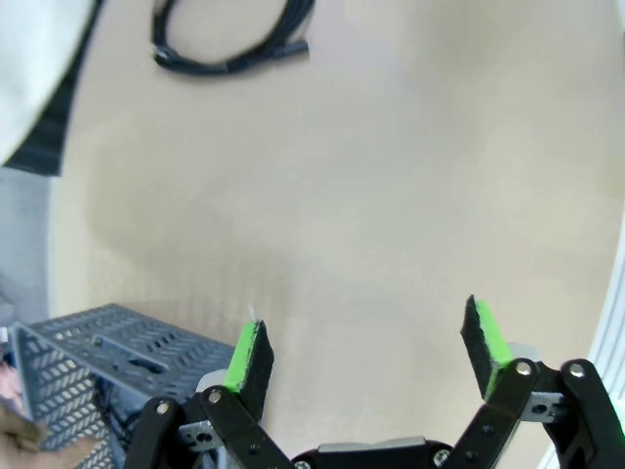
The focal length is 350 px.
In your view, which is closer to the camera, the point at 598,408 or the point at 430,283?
the point at 598,408

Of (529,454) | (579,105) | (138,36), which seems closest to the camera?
(579,105)

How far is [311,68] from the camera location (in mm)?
283

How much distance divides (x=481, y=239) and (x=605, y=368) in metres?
0.21

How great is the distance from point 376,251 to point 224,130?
6.72 inches

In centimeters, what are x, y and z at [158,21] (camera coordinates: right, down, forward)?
(-15.9, -22.3, 29.1)

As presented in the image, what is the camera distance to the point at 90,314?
298 millimetres

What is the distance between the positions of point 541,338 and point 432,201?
0.538 feet

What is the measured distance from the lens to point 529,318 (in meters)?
0.27

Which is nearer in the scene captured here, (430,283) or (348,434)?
(430,283)

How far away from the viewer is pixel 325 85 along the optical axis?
0.28 metres

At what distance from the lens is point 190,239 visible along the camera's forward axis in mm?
317

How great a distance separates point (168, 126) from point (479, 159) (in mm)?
284

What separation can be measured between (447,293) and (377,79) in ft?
0.62

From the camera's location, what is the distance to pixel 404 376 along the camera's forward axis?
29.3cm

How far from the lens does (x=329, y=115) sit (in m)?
0.28

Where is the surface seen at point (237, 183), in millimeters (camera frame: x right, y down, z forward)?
(-66, -50, 303)

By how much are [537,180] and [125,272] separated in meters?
0.41

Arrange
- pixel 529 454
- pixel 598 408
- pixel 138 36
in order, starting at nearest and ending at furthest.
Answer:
pixel 598 408, pixel 529 454, pixel 138 36

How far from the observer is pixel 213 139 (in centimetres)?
30.4

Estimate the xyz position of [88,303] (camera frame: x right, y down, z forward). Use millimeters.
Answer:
(-264, 74, 353)

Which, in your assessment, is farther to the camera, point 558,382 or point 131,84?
point 131,84

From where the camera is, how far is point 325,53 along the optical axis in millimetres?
279
